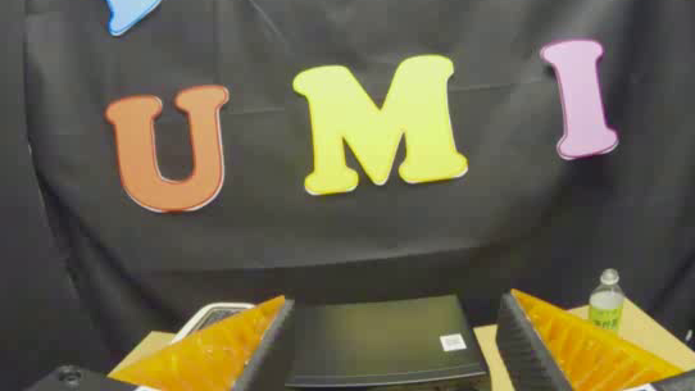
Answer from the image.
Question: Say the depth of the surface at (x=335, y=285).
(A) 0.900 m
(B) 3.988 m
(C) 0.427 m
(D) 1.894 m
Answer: (A)

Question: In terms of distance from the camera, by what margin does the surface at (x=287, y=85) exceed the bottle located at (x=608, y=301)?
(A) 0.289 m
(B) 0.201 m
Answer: (A)

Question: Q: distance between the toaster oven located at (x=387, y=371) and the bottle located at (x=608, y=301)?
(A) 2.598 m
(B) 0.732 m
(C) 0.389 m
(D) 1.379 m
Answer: (C)

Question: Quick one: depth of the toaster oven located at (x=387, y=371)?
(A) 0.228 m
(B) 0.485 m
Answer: (B)

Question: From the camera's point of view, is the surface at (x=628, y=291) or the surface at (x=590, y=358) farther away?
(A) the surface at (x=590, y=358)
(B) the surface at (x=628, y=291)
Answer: (B)

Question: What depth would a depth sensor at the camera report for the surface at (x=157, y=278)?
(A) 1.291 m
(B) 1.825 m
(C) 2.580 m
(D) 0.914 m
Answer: (D)

